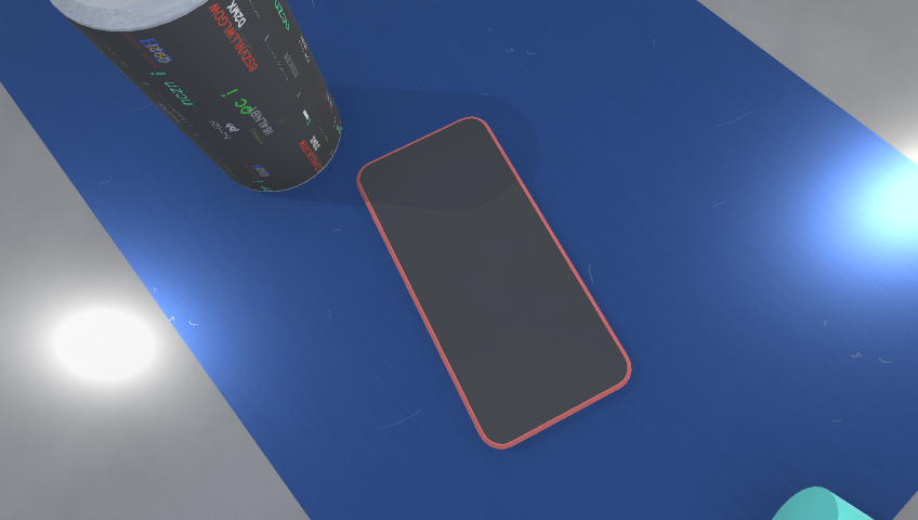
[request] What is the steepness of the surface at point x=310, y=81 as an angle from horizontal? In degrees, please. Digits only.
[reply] 90
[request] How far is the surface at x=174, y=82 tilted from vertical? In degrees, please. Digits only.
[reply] 0
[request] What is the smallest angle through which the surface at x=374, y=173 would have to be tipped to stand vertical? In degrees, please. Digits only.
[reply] 90
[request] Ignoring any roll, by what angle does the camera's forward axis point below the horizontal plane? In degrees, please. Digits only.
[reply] 72
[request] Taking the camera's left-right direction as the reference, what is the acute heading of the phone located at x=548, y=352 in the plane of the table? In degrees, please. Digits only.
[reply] 63
